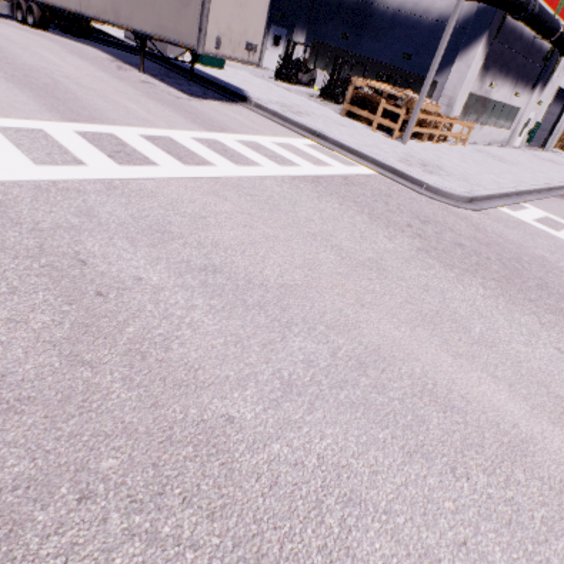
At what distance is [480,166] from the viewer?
19.1 meters

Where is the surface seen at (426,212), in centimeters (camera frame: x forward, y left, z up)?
(1143, -363, 173)

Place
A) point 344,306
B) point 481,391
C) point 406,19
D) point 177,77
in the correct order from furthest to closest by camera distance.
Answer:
point 406,19 > point 177,77 > point 344,306 > point 481,391

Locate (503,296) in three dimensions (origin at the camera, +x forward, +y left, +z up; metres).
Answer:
(7.99, -3.92, -0.27)

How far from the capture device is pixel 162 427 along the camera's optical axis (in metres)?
3.60

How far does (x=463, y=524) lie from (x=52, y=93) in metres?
12.2

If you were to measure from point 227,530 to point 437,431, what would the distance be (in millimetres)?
2374

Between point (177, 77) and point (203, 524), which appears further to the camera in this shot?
point (177, 77)

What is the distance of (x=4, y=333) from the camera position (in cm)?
403

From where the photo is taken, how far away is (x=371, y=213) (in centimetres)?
1006

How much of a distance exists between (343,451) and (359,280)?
3.44 metres

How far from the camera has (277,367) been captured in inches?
182

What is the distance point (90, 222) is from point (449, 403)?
16.5 ft

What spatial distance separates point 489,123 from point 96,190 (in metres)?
27.6

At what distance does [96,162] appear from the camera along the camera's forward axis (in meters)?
8.15

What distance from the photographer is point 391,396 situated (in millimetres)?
4718

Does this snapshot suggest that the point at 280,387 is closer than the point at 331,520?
No

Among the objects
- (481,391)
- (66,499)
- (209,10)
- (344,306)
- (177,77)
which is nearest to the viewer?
(66,499)

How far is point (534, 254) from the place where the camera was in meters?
10.8

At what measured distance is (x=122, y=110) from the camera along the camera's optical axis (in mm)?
11666

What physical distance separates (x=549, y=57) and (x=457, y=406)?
32.4 meters

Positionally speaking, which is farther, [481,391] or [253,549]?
[481,391]

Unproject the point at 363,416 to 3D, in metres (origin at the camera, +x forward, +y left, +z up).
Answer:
(4.34, -0.79, -1.30)
